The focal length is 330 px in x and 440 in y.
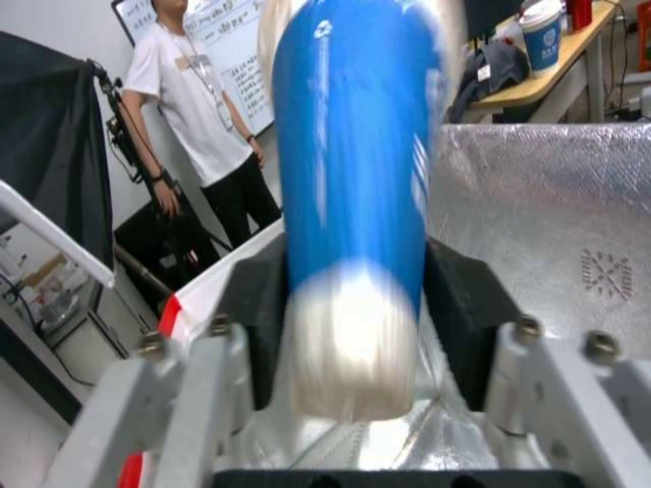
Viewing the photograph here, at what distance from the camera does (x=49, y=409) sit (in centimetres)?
105.1

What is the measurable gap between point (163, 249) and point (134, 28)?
1.07m

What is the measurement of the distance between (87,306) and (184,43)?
3.584ft

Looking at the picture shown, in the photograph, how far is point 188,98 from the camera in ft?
5.69

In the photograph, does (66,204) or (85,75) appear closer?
(66,204)

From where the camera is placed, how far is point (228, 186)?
1.90 meters

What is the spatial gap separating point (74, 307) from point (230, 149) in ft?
3.09

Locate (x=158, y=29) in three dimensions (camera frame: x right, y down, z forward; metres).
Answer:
(-0.851, -0.813, 1.641)

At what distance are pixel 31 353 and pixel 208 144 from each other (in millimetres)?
1081

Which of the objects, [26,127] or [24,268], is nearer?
[26,127]

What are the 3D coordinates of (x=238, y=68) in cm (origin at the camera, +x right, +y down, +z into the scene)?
(-58.4, -86.3, 214.1)

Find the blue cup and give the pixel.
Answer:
(355, 169)

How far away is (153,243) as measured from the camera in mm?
2320

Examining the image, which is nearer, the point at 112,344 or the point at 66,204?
the point at 66,204

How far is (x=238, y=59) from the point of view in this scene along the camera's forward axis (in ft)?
7.01

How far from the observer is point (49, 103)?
929 millimetres

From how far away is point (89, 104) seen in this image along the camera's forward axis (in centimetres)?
101.4

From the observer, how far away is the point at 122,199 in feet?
7.37
